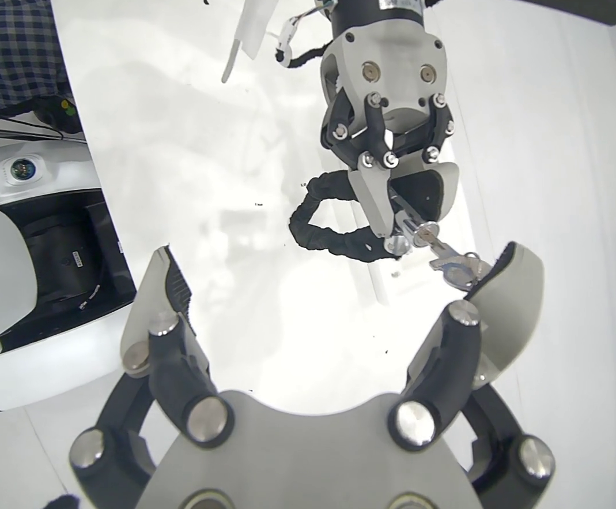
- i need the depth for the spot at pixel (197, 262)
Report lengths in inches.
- I'd estimate 17.1 in.
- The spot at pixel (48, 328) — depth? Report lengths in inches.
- Roughly 25.2 in.
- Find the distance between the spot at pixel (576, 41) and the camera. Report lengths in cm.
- The spot at pixel (576, 41) sits about 136.7 cm away.
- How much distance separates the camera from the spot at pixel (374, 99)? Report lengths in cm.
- Close to 14.5 cm.
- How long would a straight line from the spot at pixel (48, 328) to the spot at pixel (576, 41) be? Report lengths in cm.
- 282.1 cm or so.
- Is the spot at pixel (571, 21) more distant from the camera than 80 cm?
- Yes
